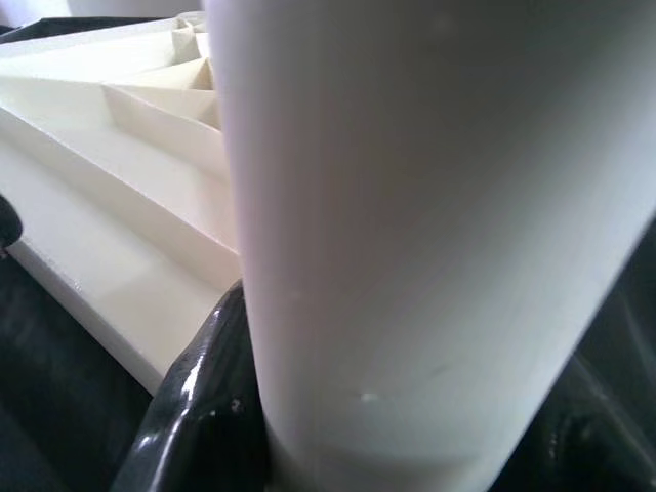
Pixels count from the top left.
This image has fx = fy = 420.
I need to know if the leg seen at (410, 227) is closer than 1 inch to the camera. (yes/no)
No
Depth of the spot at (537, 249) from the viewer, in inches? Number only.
2.1
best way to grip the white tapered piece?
Around its sides, firmly, since it's smooth
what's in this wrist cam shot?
A smooth white tapered cylinder fills the middle of the view up close, with a cream ribbed plastic panel behind it on the left and glossy black gripper parts along the bottom.
